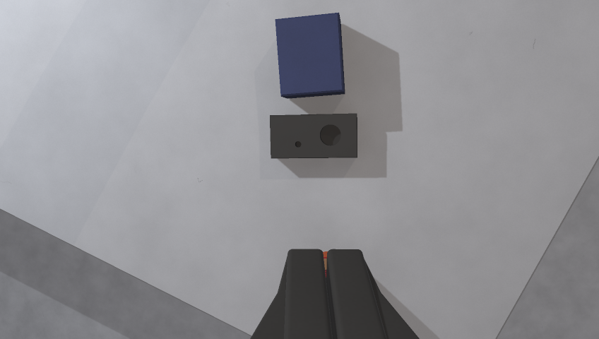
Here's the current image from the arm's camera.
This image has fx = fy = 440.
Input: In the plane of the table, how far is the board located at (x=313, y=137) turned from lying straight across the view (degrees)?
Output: 1
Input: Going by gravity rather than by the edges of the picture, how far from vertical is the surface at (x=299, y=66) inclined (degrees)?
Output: 90
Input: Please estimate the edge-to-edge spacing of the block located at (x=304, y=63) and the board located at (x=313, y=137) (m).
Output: 0.013
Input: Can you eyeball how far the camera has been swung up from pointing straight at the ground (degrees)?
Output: 10
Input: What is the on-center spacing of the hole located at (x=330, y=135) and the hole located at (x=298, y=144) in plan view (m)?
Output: 0.025
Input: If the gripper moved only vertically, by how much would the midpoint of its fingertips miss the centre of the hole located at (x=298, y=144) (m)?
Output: 0.045
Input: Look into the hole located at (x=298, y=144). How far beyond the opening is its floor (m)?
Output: 0.006
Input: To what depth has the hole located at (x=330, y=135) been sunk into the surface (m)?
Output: 0.007
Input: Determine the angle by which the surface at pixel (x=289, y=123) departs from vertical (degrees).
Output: 90
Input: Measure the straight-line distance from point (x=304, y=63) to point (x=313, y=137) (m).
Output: 0.053
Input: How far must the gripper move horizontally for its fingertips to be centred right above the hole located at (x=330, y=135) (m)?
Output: 0.036
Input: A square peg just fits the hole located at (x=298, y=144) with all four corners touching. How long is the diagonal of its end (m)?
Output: 0.005
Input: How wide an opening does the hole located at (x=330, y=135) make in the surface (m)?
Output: 0.015
